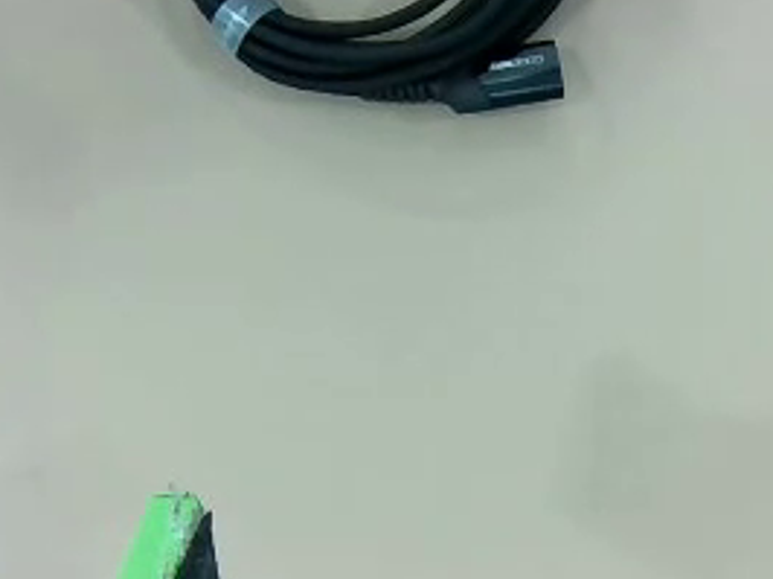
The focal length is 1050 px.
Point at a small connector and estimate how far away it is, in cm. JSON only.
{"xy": [524, 77], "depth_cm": 28.1}
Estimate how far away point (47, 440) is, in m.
0.290
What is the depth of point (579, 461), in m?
0.294
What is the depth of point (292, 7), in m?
0.299
